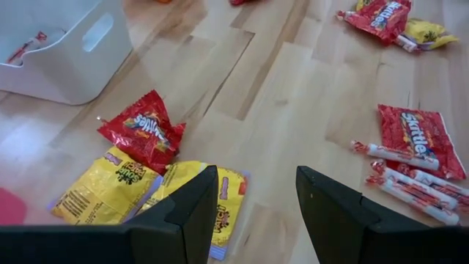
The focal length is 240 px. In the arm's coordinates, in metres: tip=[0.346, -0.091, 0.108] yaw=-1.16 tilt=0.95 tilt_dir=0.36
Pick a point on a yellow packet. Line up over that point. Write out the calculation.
Yellow packet: pixel (101, 201)
Spot straight below the gripper: (239, 230)
Offset right in the picture ≈ -0.116 m
Offset up in the picture ≈ 0.018 m
Picture right, in the arm's axes = (cos(yaw), sin(yaw)) = (cos(-1.16), sin(-1.16)) = (0.399, -0.917)
Picture up, in the arm's axes = (-sin(yaw), cos(yaw)) = (0.917, 0.399)
Move = offset right × picture right + offset up × picture up = -0.116 × (0.399, -0.917) + 0.018 × (0.917, 0.399) = (-0.030, 0.114) m
New position = tip + move = (0.346, -0.091) + (-0.030, 0.114) = (0.316, 0.023) m
Length of the move = √((-0.030)² + 0.114²) = 0.118 m
Lined up already (within 0.02 m)? 0.118 ≥ 0.02, so no
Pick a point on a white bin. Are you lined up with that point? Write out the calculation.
White bin: pixel (66, 72)
Spot straight below the gripper: (239, 230)
Offset right in the picture ≈ -0.174 m
Offset up in the picture ≈ 0.135 m
Picture right, in the arm's axes = (cos(yaw), sin(yaw)) = (cos(-1.16), sin(-1.16)) = (0.399, -0.917)
Picture up, in the arm's axes = (-sin(yaw), cos(yaw)) = (0.917, 0.399)
Move = offset right × picture right + offset up × picture up = -0.174 × (0.399, -0.917) + 0.135 × (0.917, 0.399) = (0.054, 0.213) m
New position = tip + move = (0.346, -0.091) + (0.054, 0.213) = (0.400, 0.122) m
Length of the move = √(0.054² + 0.213²) = 0.220 m
Lined up (within 0.02 m)? 0.220 ≥ 0.02, so no
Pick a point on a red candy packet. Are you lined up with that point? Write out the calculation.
Red candy packet: pixel (141, 132)
Spot straight below the gripper: (239, 230)
Offset right in the picture ≈ -0.098 m
Offset up in the picture ≈ 0.088 m
Picture right, in the arm's axes = (cos(yaw), sin(yaw)) = (cos(-1.16), sin(-1.16)) = (0.399, -0.917)
Picture up, in the arm's axes = (-sin(yaw), cos(yaw)) = (0.917, 0.399)
Move = offset right × picture right + offset up × picture up = -0.098 × (0.399, -0.917) + 0.088 × (0.917, 0.399) = (0.042, 0.125) m
New position = tip + move = (0.346, -0.091) + (0.042, 0.125) = (0.388, 0.034) m
Length of the move = √(0.042² + 0.125²) = 0.132 m
Lined up (within 0.02 m)? 0.132 ≥ 0.02, so no
